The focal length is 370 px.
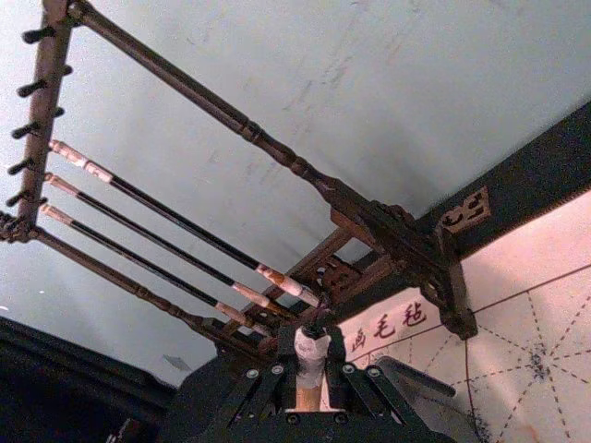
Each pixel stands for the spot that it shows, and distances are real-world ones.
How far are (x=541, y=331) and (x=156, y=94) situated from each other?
37.7cm

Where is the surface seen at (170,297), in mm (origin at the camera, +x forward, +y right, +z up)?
(646, -219, -135)

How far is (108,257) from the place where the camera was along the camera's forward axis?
590mm

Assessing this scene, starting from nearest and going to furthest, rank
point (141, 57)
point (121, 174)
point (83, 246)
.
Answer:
1. point (141, 57)
2. point (121, 174)
3. point (83, 246)

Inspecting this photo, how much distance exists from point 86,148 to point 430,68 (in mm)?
389

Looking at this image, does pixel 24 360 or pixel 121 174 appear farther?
pixel 24 360

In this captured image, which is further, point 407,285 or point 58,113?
point 407,285

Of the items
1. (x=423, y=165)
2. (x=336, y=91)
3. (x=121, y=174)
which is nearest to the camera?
(x=336, y=91)

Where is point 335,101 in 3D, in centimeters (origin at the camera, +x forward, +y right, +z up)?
(33.2, 3.9, 11.0)

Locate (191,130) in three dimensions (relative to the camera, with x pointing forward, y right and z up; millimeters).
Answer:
(387, -108, 97)

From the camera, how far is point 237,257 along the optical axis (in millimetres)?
305

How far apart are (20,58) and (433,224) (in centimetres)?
45.4

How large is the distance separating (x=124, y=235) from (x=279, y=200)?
26.0 centimetres

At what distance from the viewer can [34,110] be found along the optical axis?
26.0cm

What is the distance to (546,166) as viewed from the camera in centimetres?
28.2

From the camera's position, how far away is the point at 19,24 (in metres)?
0.34

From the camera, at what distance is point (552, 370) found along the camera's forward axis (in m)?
0.20

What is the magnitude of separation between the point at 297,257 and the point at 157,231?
0.20 metres

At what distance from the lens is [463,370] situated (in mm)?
244

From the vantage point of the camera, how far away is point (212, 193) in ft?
1.46

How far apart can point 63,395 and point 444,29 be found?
1026mm

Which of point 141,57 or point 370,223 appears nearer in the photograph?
point 141,57

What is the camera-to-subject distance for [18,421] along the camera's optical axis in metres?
0.79
